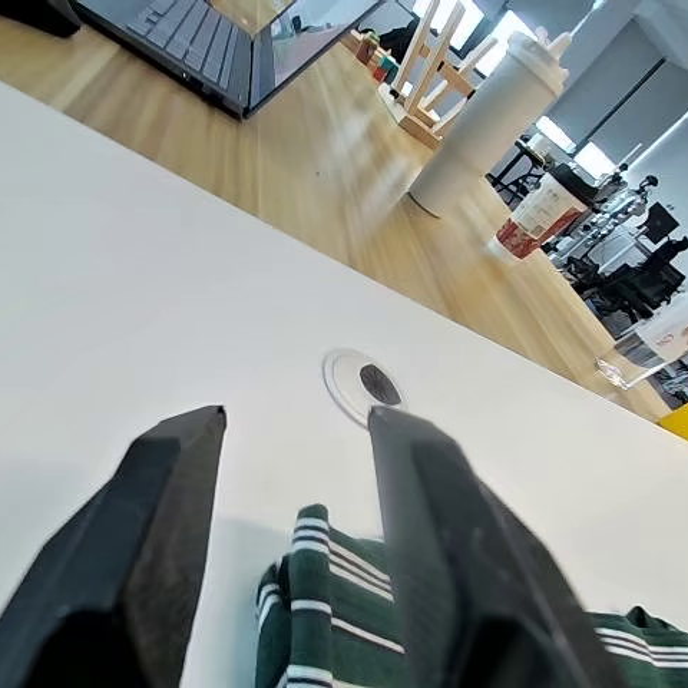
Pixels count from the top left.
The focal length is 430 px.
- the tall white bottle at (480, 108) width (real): 7.6 cm
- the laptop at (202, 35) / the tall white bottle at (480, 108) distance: 32.9 cm
